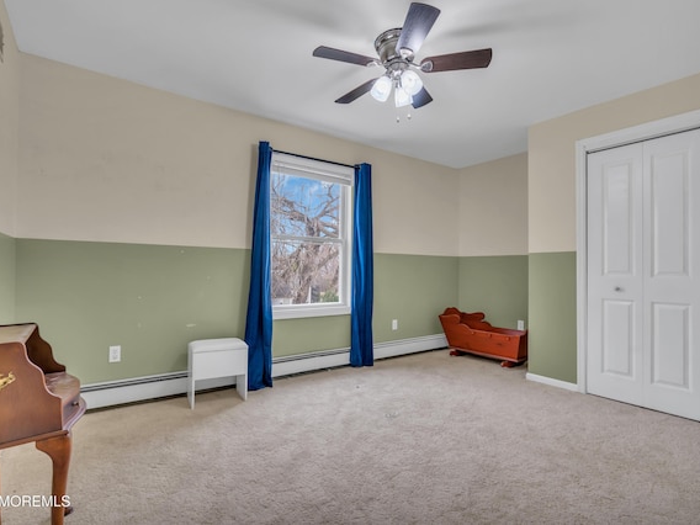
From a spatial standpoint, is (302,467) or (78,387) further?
(302,467)

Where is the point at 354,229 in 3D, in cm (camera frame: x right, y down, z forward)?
(5, -37, 418)

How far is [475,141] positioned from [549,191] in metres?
1.05

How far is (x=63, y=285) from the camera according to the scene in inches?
104

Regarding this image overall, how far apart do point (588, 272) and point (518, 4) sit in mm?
2327

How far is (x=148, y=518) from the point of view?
5.15ft

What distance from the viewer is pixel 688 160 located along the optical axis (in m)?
2.79

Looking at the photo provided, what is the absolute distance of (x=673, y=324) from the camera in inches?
112

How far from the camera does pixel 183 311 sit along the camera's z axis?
123 inches

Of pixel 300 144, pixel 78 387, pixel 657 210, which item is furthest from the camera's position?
pixel 300 144

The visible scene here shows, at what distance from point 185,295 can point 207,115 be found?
160 centimetres

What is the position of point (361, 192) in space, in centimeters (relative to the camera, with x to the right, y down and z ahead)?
(13, -78, 413)

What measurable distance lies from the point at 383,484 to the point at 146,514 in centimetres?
109

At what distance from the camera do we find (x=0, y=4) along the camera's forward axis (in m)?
2.00

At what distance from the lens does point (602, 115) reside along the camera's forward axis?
324 centimetres

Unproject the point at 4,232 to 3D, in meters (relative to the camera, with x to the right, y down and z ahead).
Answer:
(-2.11, -0.18, 2.22)

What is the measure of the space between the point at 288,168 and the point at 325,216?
2.24ft

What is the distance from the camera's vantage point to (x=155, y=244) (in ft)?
9.90

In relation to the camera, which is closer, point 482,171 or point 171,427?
point 171,427

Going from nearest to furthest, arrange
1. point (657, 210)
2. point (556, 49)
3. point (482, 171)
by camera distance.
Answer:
point (556, 49), point (657, 210), point (482, 171)

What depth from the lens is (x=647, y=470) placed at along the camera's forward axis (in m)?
2.03

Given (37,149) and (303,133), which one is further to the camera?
(303,133)

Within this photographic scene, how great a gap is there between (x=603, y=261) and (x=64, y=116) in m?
4.44
